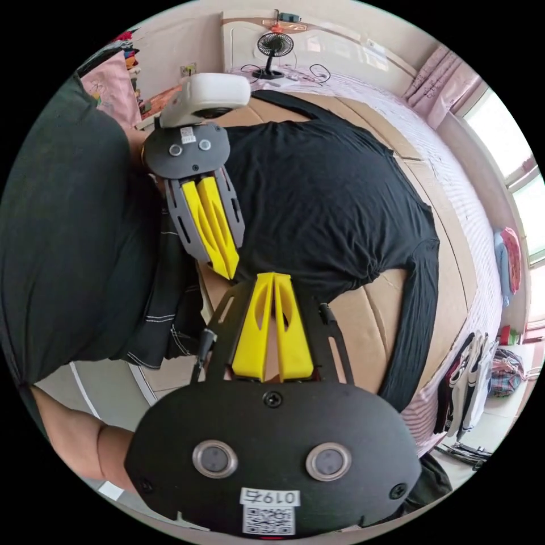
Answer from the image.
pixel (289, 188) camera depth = 38 cm
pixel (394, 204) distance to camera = 42 cm
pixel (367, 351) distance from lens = 33 cm
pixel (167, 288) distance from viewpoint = 31 cm
